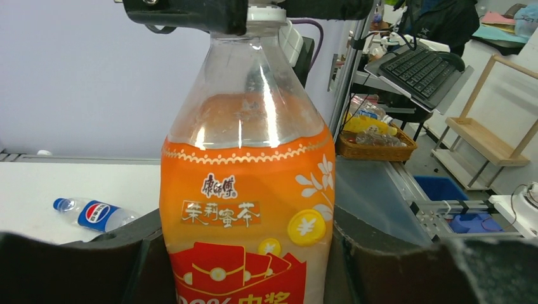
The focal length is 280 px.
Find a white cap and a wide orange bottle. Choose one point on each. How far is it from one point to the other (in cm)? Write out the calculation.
White cap: at (262, 12), depth ≈ 8.6 cm
Wide orange bottle: at (247, 167), depth ≈ 7.8 cm
Gap in the image plane ≈ 4.8 cm
Depth gap = 8.6 - 7.8 = 0.8 cm
Total distance = sqrt(gap in the image plane^2 + depth gap^2) = sqrt(4.8^2 + 0.8^2) = 4.9 cm
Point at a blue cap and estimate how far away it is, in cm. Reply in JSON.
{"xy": [58, 201], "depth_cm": 67.7}
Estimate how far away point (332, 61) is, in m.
0.830
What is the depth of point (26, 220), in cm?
64.8
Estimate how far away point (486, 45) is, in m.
2.120
